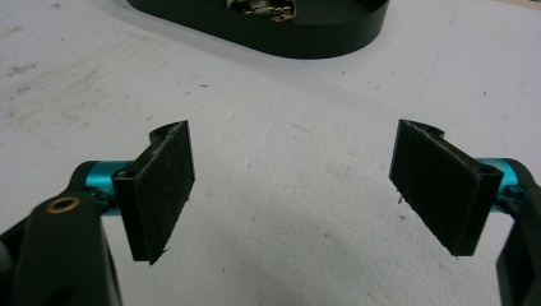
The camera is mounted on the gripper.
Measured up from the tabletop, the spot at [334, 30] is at 1.0 inches.
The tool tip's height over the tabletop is 1.6 inches.
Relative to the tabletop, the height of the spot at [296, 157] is 0.0 inches.
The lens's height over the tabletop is 5.2 inches.
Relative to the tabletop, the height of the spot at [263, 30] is 0.8 inches.
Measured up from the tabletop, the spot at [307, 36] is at 0.8 inches.
